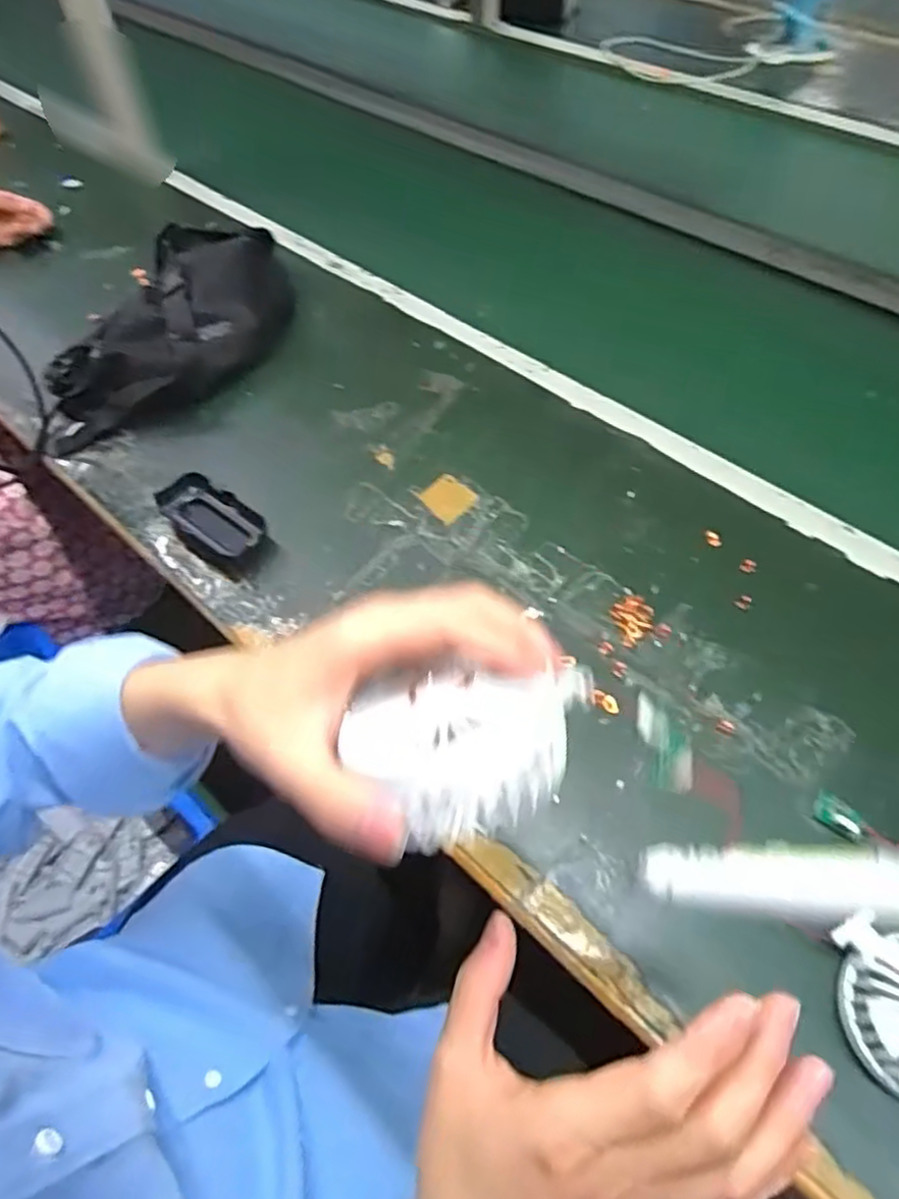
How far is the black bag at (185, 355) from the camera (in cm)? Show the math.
Endpoints: (251, 228), (57, 458)
Real size ≈ 32.5 cm
Size in the image = √((251 − 57)² + (458 − 228)²) = 301 px
Focal length ≈ 700 px
Distance from the camera = focal length × real size ÷ size in the image = 700 × 32.5 ÷ 301 = 75.6 cm
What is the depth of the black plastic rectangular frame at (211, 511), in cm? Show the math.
Endpoints: (162, 488), (259, 547)
Real size ≈ 10.4 cm
Size in the image = √((259 − 162)² + (547 − 488)²) = 114 px
Distance from the camera = focal length × real size ÷ size in the image = 700 × 10.4 ÷ 114 = 63.9 cm
